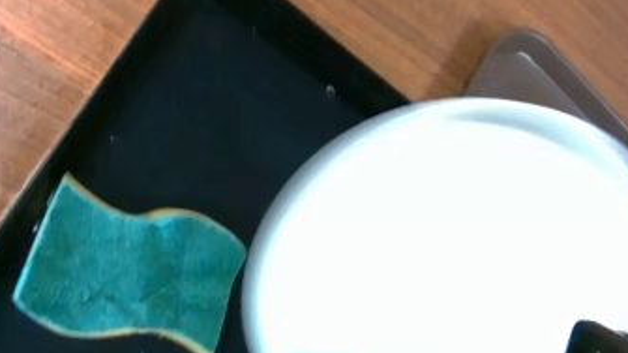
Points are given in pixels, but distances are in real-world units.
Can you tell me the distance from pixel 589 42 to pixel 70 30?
42.4 cm

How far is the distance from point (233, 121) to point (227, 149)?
1.8cm

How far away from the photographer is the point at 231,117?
0.369 m

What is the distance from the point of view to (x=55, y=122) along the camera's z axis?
320 mm

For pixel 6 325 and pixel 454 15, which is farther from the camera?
pixel 454 15

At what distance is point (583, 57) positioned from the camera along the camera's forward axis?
52.8 cm

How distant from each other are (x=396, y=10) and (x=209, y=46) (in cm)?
14.8

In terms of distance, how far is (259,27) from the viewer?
1.247ft

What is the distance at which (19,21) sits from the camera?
312mm

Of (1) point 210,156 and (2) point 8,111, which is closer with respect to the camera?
(2) point 8,111

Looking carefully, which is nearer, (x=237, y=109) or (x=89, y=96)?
(x=89, y=96)

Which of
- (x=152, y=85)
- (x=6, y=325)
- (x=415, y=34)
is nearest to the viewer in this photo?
(x=6, y=325)

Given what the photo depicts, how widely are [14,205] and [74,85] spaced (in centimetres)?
7.2

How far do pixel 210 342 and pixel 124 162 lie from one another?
0.109 metres

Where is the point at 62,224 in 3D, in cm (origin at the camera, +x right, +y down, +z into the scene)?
(-12.2, 2.3, 28.8)

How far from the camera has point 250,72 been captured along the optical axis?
1.233ft

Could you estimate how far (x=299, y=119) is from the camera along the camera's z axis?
39.1 centimetres

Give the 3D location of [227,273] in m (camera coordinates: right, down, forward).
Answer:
(-0.047, 0.052, 0.329)

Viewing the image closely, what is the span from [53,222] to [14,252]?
38 mm

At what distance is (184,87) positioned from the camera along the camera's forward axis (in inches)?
13.97

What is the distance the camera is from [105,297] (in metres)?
0.299

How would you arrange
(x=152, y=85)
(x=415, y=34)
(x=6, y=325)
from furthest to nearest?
(x=415, y=34) → (x=152, y=85) → (x=6, y=325)

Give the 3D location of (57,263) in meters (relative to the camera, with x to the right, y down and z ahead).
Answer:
(-0.126, 0.043, 0.290)
